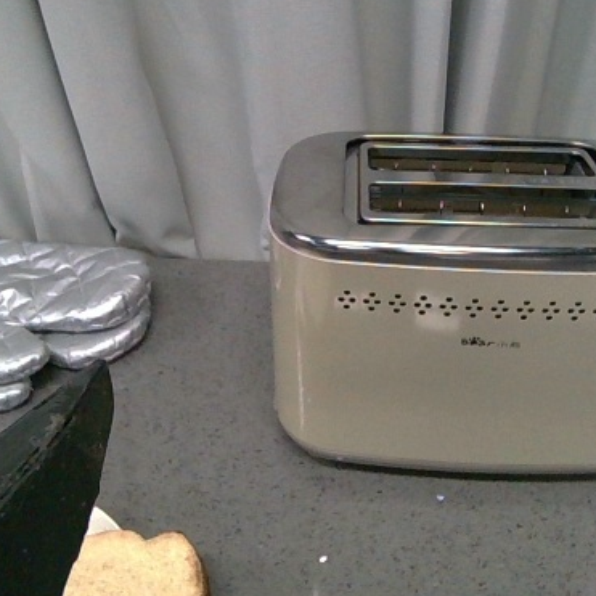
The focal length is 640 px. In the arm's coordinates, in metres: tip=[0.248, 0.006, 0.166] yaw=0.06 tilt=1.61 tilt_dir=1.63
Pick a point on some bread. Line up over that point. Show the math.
Bread: pixel (124, 572)
Going straight down, the gripper lands: below the picture
Gap right in the picture ≈ -0.109 m
Gap up in the picture ≈ 0.131 m
Picture right, in the arm's axes = (cos(yaw), sin(yaw)) = (cos(0.06), sin(0.06)) = (0.998, 0.060)
Picture up, in the arm's axes = (-sin(yaw), cos(yaw)) = (-0.060, 0.998)
Move = gap right × picture right + gap up × picture up = -0.109 × (0.998, 0.060) + 0.131 × (-0.060, 0.998) = (-0.117, 0.124) m
Target = tip + move = (0.248, 0.006) + (-0.117, 0.124) = (0.131, 0.130) m
Length of the move = √((-0.117)² + 0.124²) = 0.170 m
Lined up before the move (within 0.02 m)? 0.170 ≥ 0.02, so no
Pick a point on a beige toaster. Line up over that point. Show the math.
Beige toaster: pixel (481, 294)
Going straight down, the gripper lands: below the picture
Gap right in the picture ≈ 0.077 m
Gap up in the picture ≈ 0.201 m
Picture right, in the arm's axes = (cos(yaw), sin(yaw)) = (cos(0.06), sin(0.06)) = (0.998, 0.060)
Picture up, in the arm's axes = (-sin(yaw), cos(yaw)) = (-0.060, 0.998)
Move = gap right × picture right + gap up × picture up = 0.077 × (0.998, 0.060) + 0.201 × (-0.060, 0.998) = (0.065, 0.205) m
Target = tip + move = (0.248, 0.006) + (0.065, 0.205) = (0.313, 0.211) m
Length of the move = √(0.065² + 0.205²) = 0.215 m
Lined up before the move (within 0.02 m)? 0.215 ≥ 0.02, so no
